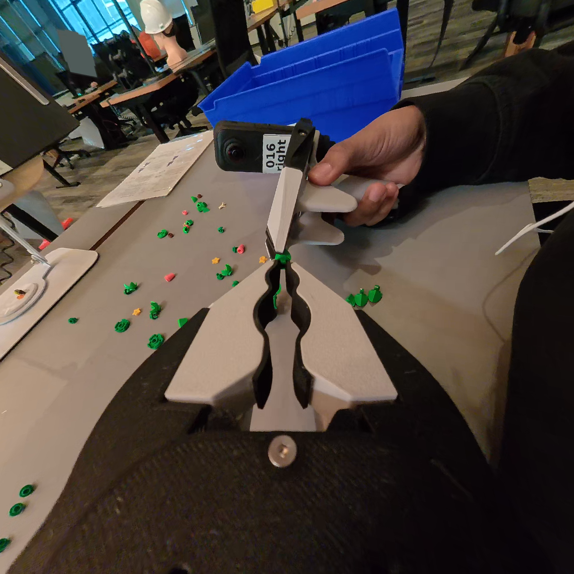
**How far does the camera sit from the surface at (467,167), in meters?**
It's about 0.233 m away.

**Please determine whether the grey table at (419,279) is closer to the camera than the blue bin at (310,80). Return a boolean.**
true

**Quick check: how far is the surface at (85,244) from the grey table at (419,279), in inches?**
I'd say 21.3 in.

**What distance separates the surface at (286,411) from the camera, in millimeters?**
Depth: 173 mm.

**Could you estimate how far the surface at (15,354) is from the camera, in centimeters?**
30.8 cm or so.

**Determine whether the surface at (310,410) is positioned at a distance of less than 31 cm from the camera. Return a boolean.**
true

